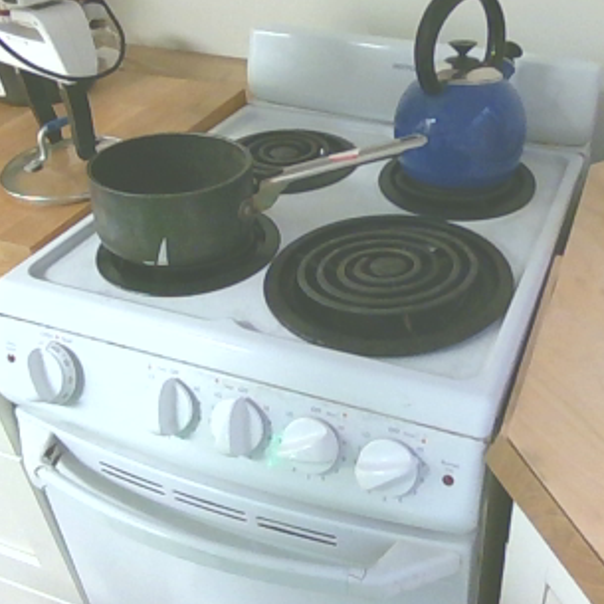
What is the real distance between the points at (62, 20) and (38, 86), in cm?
16.1
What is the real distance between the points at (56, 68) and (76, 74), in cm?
2.2
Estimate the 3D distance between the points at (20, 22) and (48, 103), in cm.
12.4
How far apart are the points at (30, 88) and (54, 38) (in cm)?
15.6
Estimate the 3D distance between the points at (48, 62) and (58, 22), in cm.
5.1
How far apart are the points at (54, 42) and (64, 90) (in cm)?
6.7
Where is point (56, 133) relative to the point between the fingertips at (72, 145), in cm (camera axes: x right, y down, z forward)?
-2.8, -1.8, 2.2
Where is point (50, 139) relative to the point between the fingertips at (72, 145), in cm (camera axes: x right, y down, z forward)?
-3.4, -1.0, 1.9
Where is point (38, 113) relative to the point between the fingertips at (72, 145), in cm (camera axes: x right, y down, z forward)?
-3.9, -3.7, 0.0
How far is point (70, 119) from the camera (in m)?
0.829
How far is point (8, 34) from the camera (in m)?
0.822
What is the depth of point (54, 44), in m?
0.747
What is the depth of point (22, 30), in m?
0.797
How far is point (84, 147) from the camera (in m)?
0.851
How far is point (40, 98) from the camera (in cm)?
88.8
